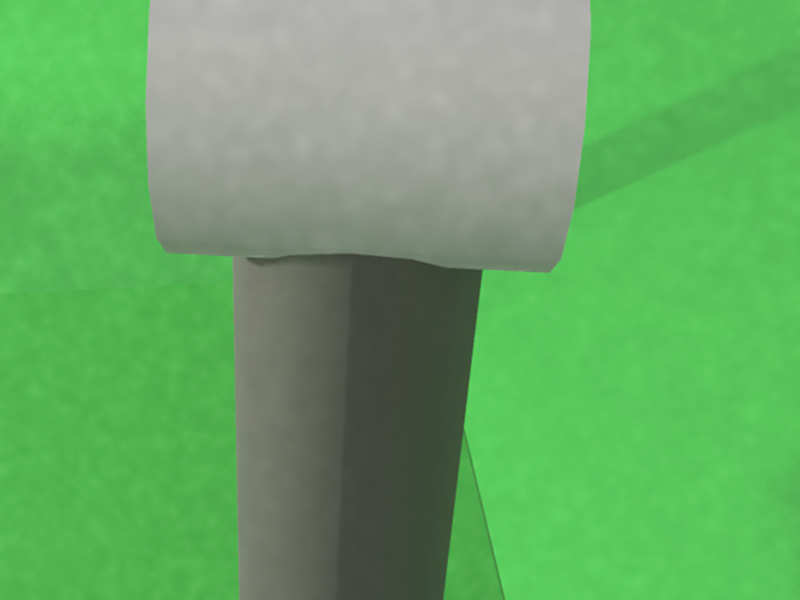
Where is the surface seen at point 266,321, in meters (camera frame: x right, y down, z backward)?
(-0.039, 0.006, -0.419)

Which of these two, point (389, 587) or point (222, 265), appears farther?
point (222, 265)

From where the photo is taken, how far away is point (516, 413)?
1923 mm

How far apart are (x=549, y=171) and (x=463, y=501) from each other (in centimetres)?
60.4

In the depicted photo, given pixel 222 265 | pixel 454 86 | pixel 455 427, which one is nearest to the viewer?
pixel 454 86

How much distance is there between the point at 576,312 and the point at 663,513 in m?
0.377

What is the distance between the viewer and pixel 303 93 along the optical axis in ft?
1.153

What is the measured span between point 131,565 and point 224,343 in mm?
204

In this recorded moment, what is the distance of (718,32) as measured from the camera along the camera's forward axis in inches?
105.40

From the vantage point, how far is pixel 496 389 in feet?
6.410

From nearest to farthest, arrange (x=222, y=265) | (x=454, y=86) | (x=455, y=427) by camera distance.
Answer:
(x=454, y=86) < (x=455, y=427) < (x=222, y=265)

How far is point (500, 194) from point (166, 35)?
9.2 cm

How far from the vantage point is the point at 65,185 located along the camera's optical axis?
2.228 meters

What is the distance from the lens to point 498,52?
0.352 metres

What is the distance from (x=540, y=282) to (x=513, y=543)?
49.2 centimetres

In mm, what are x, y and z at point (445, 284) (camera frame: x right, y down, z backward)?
(13, -4, -408)

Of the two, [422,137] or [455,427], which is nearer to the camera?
[422,137]

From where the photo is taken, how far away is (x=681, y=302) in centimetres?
210.8

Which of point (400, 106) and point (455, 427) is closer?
point (400, 106)

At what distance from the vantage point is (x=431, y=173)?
14.17 inches

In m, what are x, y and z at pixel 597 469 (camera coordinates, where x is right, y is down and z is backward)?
(0.256, 0.220, -1.857)

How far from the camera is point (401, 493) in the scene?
0.455 m

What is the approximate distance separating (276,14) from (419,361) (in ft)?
0.390
